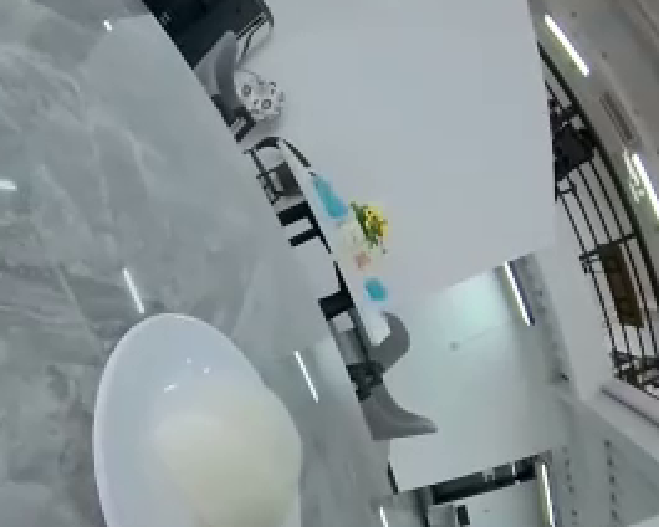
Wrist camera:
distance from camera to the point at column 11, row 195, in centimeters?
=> 11.8 cm.
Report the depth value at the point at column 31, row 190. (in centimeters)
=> Maybe 13.1 cm.
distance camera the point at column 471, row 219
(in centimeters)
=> About 303.1 cm.
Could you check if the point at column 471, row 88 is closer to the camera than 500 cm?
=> yep
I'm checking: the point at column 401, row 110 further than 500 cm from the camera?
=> nope
